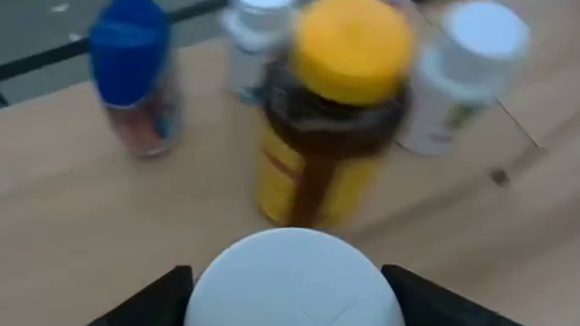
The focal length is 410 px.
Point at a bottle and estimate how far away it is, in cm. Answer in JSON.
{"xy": [469, 59], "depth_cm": 22.2}
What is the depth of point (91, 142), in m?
0.29
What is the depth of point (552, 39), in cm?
41.6
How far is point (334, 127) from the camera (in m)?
0.17
